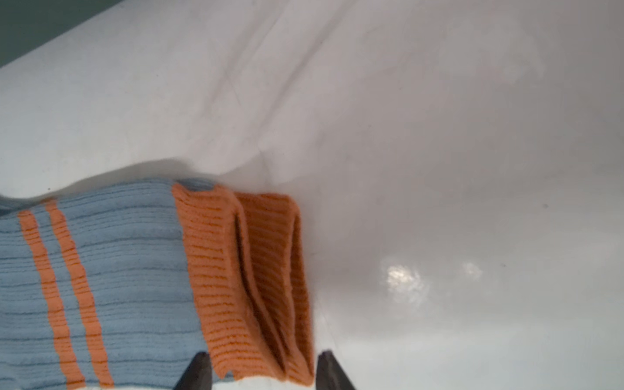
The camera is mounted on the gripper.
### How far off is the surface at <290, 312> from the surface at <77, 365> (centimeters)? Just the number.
12.2

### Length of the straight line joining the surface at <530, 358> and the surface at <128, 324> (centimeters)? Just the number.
16.9

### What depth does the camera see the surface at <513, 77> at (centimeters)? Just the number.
10.7

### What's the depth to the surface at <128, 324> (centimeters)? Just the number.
12.7

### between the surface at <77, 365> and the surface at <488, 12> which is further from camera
surface at <77, 365>

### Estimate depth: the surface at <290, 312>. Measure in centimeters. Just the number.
10.8

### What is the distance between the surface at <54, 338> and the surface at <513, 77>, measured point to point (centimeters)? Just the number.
22.3

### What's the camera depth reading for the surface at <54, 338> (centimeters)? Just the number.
12.8

